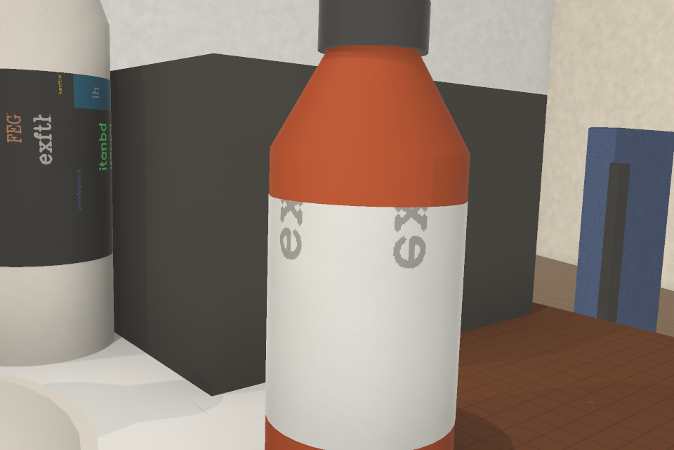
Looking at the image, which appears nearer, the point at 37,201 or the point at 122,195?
the point at 37,201

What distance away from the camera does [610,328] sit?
33.3cm

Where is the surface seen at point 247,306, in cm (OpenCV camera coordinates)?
(-3.3, 3.0, 23.5)

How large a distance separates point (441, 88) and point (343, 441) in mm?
178

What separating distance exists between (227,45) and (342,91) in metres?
3.734

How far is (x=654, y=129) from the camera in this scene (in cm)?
376.5

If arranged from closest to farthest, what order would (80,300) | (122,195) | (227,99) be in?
(227,99), (80,300), (122,195)

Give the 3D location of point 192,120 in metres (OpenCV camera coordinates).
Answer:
(-0.052, -0.037, 0.228)

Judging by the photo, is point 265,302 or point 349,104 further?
point 265,302

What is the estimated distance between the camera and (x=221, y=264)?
0.225 m

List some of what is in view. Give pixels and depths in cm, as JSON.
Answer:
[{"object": "bottle", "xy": [366, 243], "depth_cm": 15.2}]

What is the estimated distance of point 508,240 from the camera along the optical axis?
0.334 metres

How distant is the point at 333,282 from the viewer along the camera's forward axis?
0.155 m

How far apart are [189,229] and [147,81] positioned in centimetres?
6.6

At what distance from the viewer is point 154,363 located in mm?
260

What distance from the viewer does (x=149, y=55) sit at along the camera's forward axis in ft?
11.625

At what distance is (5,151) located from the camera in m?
0.241

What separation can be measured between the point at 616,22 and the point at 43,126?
14.384 feet
